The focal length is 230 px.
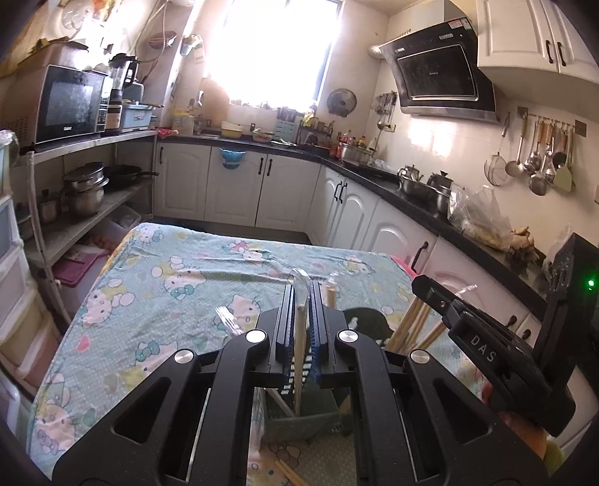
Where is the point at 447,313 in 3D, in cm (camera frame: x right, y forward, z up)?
(9.5, 12.0, -4.8)

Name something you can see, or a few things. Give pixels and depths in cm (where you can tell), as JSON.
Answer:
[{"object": "light blue cartoon-print cloth", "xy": [180, 284], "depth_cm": 38.2}, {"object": "wrapped pale wooden chopstick", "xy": [300, 359]}]

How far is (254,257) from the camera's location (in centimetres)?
52.9

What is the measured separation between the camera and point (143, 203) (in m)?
1.415

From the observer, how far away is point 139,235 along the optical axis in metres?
0.455

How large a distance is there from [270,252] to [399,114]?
5.788 feet

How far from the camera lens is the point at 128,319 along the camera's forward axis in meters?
0.271

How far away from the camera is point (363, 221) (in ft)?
3.581

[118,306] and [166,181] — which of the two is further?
[166,181]

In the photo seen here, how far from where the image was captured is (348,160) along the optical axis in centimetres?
144.5

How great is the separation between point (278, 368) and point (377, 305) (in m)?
0.446

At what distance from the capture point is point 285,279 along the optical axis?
480mm

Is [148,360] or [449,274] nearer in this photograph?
[148,360]

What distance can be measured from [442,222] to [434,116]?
1145mm

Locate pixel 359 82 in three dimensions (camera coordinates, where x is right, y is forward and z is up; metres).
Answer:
(0.611, 1.884, 1.583)

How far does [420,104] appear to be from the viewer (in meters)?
1.239

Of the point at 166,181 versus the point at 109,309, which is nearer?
the point at 109,309

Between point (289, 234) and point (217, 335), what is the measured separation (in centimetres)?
157.3
